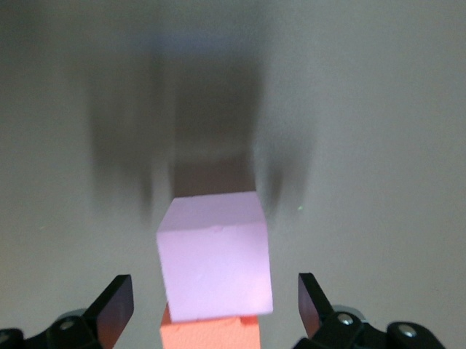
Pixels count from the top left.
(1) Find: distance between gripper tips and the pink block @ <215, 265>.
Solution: 0.012m
